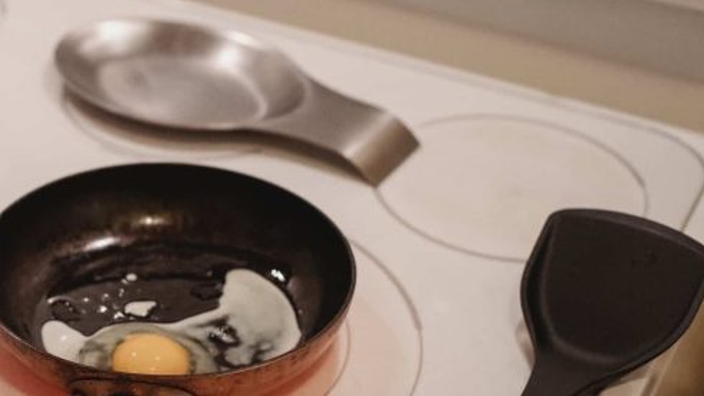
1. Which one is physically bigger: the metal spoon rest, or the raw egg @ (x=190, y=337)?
The metal spoon rest comes out bigger.
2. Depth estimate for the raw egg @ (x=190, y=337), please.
The camera is 37.8 inches from the raw egg @ (x=190, y=337).
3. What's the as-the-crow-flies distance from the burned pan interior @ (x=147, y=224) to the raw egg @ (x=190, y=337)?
About 3.9 inches, straight-line.
